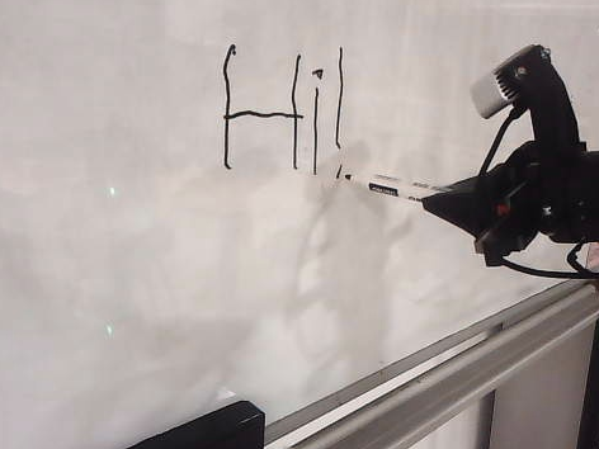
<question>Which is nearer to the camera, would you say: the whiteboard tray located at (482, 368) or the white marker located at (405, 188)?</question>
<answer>white marker</answer>
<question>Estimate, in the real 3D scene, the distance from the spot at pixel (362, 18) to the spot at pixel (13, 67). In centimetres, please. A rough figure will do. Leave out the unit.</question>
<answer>28</answer>
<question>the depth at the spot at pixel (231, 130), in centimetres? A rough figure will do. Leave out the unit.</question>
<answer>42</answer>
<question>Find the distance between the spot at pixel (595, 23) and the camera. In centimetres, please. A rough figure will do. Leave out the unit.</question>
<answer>78</answer>
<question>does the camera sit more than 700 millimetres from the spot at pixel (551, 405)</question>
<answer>yes</answer>
